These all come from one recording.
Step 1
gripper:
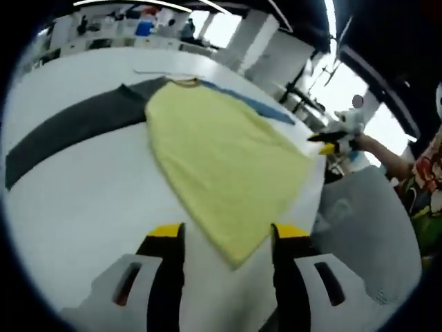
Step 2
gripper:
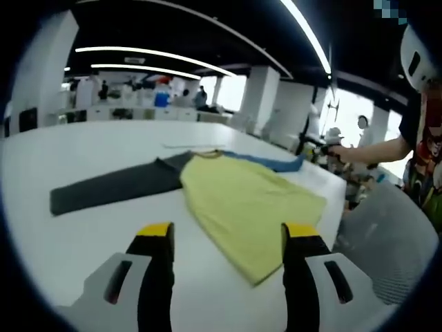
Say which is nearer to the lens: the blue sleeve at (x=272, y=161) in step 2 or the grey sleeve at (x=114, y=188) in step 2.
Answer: Comparing how far the blue sleeve at (x=272, y=161) in step 2 and the grey sleeve at (x=114, y=188) in step 2 are from the camera, the nearer is the grey sleeve.
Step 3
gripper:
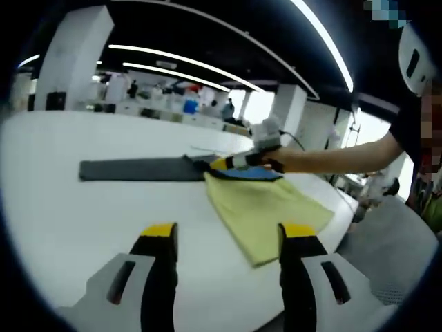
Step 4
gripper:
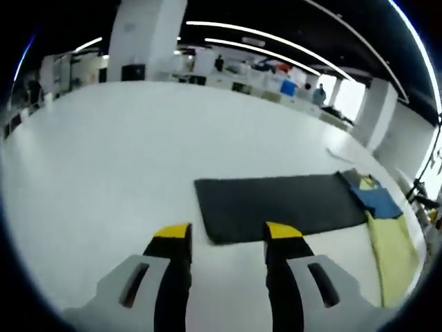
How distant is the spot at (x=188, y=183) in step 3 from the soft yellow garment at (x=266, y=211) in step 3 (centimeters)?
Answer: The distance from the soft yellow garment at (x=266, y=211) in step 3 to the spot at (x=188, y=183) in step 3 is 18.6 cm.
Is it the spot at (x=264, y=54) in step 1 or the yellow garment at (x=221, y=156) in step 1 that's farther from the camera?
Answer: Ranking the spot at (x=264, y=54) in step 1 and the yellow garment at (x=221, y=156) in step 1 by depth, the farther comes out as the spot at (x=264, y=54) in step 1.
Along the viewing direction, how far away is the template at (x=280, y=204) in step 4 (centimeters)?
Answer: Relative to the camera, the template at (x=280, y=204) in step 4 sits at a depth of 17.9 cm.
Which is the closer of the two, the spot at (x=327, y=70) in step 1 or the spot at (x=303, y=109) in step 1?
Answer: Between the spot at (x=327, y=70) in step 1 and the spot at (x=303, y=109) in step 1, the one that comes first in depth is the spot at (x=327, y=70) in step 1.
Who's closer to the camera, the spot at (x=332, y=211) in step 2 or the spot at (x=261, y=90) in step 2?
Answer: From the camera's viewpoint, the closer of the spot at (x=332, y=211) in step 2 and the spot at (x=261, y=90) in step 2 is the spot at (x=332, y=211) in step 2.
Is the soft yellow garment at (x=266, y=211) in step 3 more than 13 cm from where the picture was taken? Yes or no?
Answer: Yes
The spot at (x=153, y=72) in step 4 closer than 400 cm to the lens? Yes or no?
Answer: Yes
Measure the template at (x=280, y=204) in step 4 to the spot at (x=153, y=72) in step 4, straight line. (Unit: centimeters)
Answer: The vector from the template at (x=280, y=204) in step 4 to the spot at (x=153, y=72) in step 4 has a length of 258.2 cm.
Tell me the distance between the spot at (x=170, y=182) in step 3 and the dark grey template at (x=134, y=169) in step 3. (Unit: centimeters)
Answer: A string stretched from the spot at (x=170, y=182) in step 3 to the dark grey template at (x=134, y=169) in step 3 would measure 9.6 cm.
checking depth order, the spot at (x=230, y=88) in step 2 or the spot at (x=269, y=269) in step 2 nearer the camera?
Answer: Of the spot at (x=230, y=88) in step 2 and the spot at (x=269, y=269) in step 2, the lower depth value goes to the spot at (x=269, y=269) in step 2.
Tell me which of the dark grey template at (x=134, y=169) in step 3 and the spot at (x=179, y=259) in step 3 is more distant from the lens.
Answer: Of the dark grey template at (x=134, y=169) in step 3 and the spot at (x=179, y=259) in step 3, the more remote from the camera is the dark grey template at (x=134, y=169) in step 3.
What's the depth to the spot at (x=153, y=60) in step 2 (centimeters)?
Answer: The spot at (x=153, y=60) in step 2 is at a depth of 440.8 cm.
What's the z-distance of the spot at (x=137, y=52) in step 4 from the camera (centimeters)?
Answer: The distance from the camera to the spot at (x=137, y=52) in step 4 comes out to 148.2 cm.
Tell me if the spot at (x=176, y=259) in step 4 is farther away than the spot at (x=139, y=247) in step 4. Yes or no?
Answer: No
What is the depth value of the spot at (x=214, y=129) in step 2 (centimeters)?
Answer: The spot at (x=214, y=129) in step 2 is at a depth of 104.7 cm.
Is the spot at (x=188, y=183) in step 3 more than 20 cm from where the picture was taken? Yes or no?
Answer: Yes
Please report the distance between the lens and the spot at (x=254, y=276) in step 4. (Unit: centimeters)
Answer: The depth of the spot at (x=254, y=276) in step 4 is 10.0 cm.
